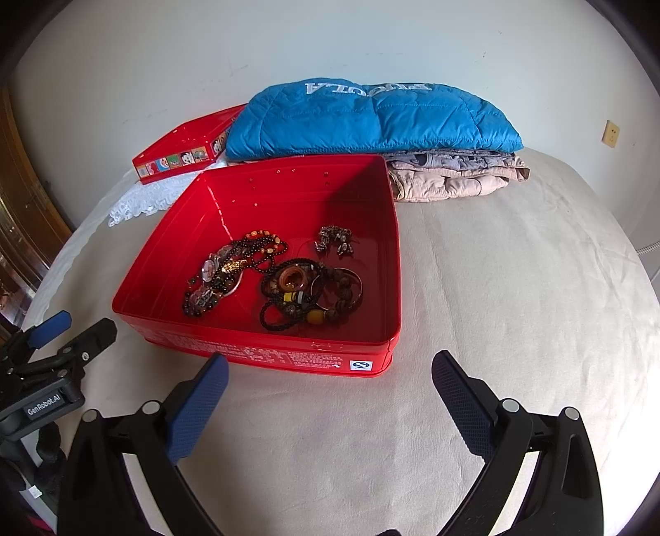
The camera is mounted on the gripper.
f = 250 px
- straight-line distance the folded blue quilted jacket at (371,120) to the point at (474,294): 10.4 in
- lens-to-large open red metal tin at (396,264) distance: 6.6 in
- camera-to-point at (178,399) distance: 2.6 in
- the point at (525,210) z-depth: 11.6 in
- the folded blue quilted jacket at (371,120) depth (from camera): 11.8 in
